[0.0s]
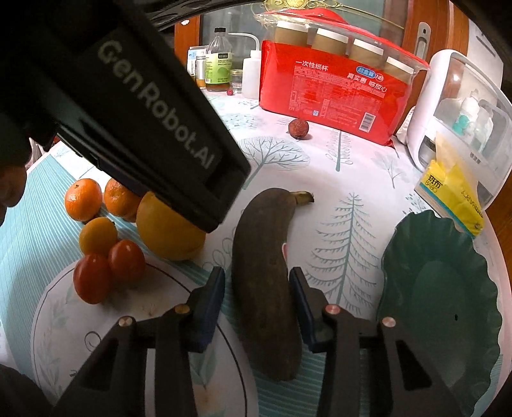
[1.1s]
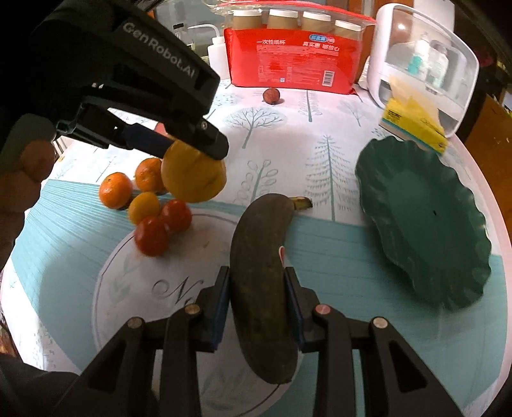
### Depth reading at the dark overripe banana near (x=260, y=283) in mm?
96

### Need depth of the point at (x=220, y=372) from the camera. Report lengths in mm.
111

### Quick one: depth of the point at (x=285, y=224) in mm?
133

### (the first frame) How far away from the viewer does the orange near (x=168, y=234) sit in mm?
107

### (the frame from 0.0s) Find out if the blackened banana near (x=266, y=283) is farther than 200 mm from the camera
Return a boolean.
False

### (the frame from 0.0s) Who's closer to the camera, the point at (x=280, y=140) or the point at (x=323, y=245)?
point at (x=323, y=245)

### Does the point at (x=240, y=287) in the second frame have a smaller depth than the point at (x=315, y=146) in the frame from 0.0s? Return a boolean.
True

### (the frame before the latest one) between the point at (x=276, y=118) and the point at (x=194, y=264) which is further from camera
point at (x=276, y=118)

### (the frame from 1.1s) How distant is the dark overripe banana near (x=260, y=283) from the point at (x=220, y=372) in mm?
87

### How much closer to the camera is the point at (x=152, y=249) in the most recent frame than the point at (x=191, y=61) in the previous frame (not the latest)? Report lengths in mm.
296

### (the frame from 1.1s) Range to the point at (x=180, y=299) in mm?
143

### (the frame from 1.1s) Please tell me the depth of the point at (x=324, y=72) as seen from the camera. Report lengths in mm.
308

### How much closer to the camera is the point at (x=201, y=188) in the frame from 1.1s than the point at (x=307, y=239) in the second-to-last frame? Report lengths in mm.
26

